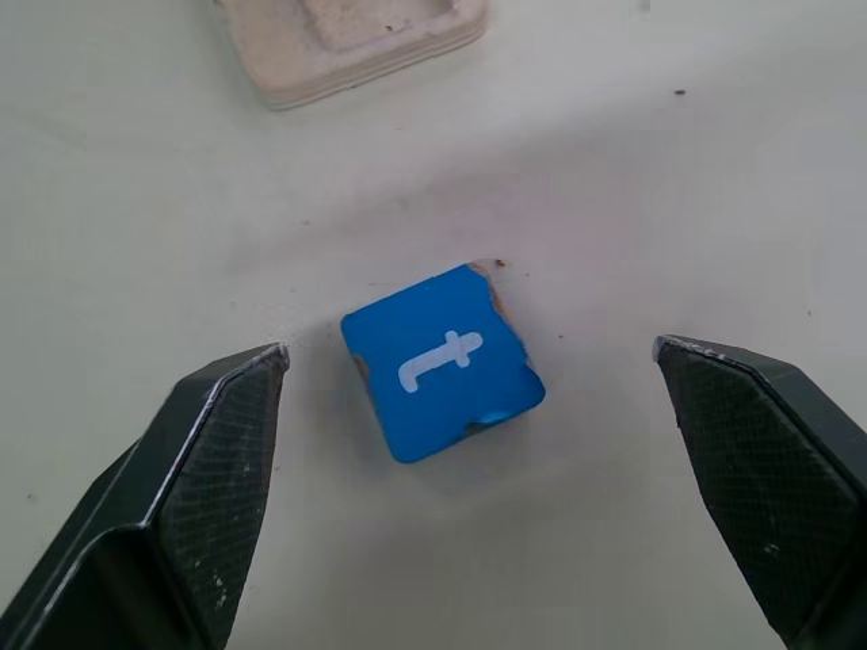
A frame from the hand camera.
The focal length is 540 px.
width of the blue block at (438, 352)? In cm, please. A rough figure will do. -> about 3 cm
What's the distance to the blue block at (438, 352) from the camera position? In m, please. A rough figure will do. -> about 0.11 m
